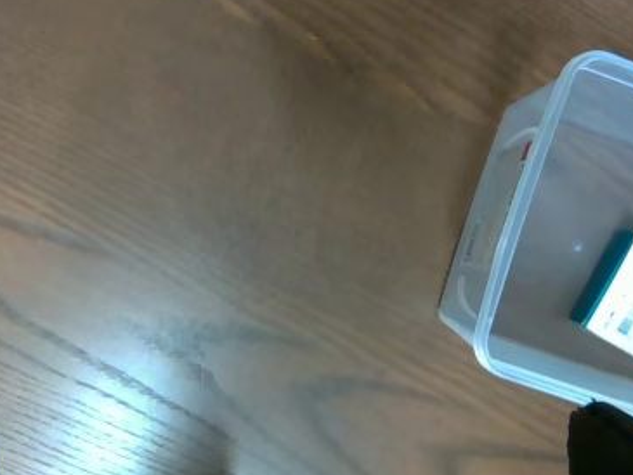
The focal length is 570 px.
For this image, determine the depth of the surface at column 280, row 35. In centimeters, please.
37.8 cm
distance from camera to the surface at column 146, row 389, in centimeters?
37.6 cm
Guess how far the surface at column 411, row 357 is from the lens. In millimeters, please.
399 mm
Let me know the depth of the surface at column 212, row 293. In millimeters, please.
379 mm
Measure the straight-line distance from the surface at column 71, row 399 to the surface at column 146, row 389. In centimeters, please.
4.9 cm
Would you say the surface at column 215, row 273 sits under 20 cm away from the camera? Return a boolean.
false
